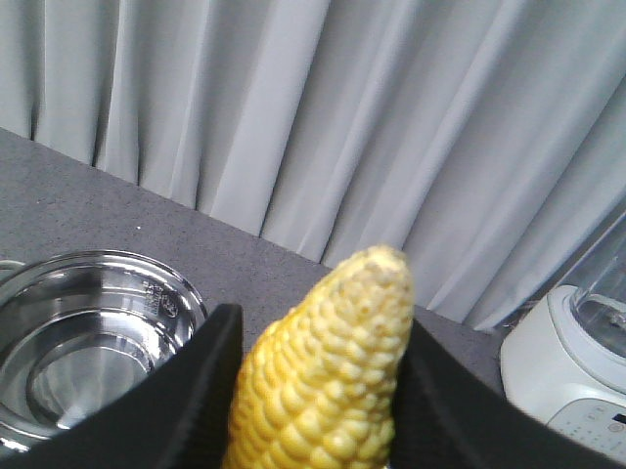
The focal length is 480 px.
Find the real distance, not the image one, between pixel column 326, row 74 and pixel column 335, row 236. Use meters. 0.288 meters
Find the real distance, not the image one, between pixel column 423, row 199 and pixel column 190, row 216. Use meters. 0.420 meters
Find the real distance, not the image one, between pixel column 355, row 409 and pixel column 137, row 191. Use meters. 0.879 meters
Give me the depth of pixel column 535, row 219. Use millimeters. 755 millimeters
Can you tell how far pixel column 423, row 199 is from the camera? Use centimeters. 76.0 centimeters
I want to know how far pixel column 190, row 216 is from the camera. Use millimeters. 890 millimeters
